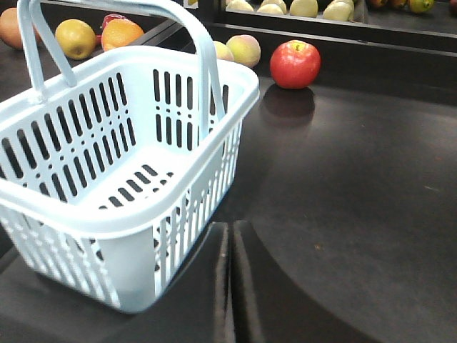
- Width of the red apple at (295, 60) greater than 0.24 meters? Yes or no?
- No.
